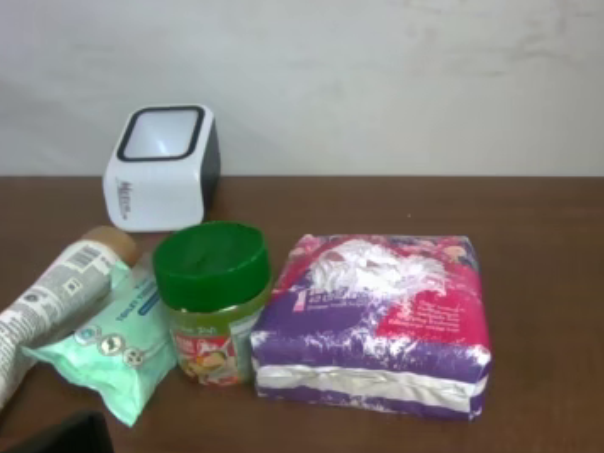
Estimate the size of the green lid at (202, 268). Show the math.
Real size ≈ 6.2 cm
Edge pixels: (156, 280), (267, 253)
Size in the image = √((267 − 156)² + (280 − 253)²) = 114 px
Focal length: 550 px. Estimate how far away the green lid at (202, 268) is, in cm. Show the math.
Distance from the camera = focal length × real size / size in the image = 550 × 6.2 / 114 = 29.9 cm
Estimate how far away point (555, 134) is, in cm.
60.3
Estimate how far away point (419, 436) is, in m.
0.308
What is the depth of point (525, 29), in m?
0.550
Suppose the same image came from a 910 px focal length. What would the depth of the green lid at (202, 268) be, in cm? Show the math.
Distance from the camera = focal length × real size / size in the image = 910 × 6.2 / 114 = 49.5 cm
